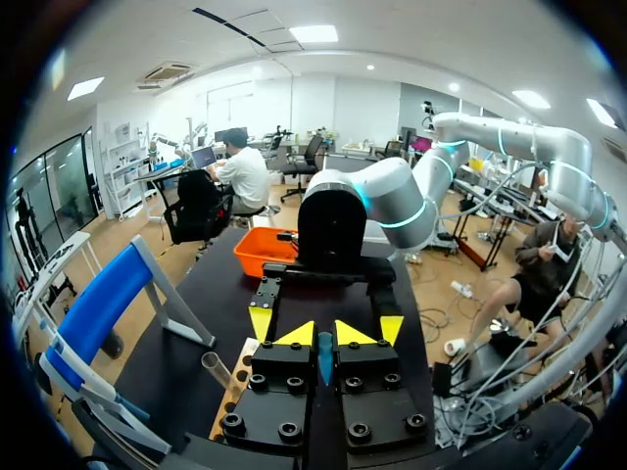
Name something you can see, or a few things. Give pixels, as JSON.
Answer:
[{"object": "rack", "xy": [236, 387]}, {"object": "clear tube", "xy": [217, 367]}]

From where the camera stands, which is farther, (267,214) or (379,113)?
(379,113)

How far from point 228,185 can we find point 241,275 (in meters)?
1.399

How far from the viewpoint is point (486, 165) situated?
9.448ft

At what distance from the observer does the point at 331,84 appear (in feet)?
12.569

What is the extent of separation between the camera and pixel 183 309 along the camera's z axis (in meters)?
0.316

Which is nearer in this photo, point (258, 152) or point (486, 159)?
point (258, 152)

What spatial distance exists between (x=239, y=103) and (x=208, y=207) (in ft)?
15.658

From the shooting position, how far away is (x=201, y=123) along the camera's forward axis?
95.96 inches

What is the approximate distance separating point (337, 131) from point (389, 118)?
132.4cm

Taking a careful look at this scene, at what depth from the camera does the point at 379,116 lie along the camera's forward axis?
163.90 inches

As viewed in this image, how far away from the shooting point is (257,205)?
71.65 inches

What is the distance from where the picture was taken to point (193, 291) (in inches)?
19.85

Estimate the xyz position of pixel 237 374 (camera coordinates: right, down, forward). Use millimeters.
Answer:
(-137, 206, 264)

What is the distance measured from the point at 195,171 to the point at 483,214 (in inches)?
180.48

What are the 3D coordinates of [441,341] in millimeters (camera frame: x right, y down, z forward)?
(821, 672, 1176)

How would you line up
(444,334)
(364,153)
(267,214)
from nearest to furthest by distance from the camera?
(444,334) < (267,214) < (364,153)

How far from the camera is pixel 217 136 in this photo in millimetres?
4596
